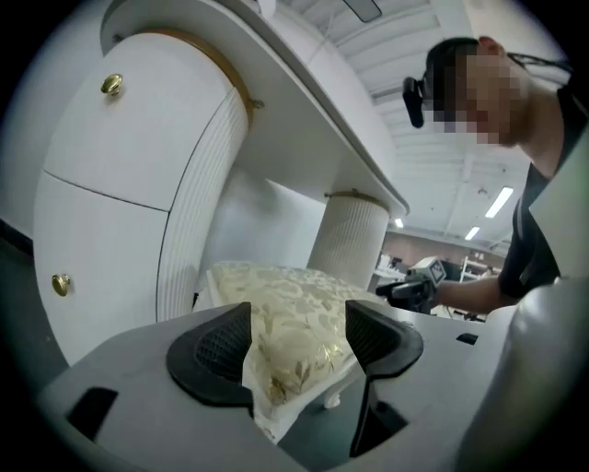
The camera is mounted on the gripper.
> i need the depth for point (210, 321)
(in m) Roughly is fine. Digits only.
0.06
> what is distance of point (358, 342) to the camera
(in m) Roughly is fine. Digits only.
0.07
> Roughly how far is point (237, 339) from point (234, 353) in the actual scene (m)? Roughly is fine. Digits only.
0.01
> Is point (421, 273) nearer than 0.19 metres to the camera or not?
No
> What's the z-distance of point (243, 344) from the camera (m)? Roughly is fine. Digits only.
0.08
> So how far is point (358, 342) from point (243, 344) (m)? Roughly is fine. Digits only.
0.08
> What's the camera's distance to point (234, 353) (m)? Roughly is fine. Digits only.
0.07
